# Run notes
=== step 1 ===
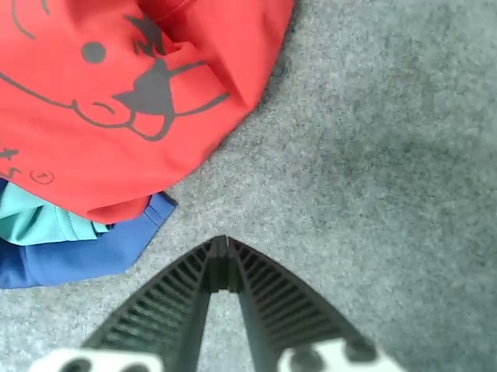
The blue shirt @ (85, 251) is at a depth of 231 mm.
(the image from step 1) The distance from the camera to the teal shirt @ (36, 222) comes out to 219 mm.
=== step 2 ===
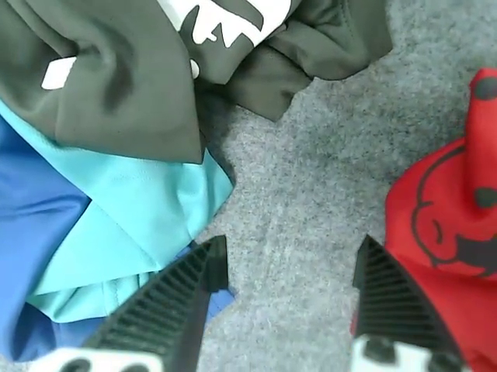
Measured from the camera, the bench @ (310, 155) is 194 mm away.
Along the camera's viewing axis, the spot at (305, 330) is 203 mm out.
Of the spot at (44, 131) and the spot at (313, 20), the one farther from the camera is the spot at (313, 20).
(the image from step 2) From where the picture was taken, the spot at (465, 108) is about 186 mm away.
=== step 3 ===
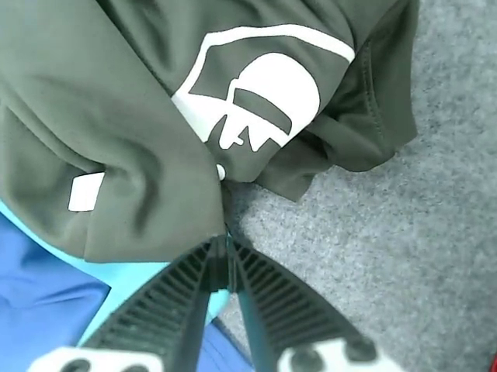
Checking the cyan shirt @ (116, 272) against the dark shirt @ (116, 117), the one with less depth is the dark shirt.
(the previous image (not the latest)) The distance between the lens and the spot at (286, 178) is 196 mm.
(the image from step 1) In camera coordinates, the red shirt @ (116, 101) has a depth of 162 mm.
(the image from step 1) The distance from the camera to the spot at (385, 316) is 212 mm.
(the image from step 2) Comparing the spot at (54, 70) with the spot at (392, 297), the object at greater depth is the spot at (54, 70).
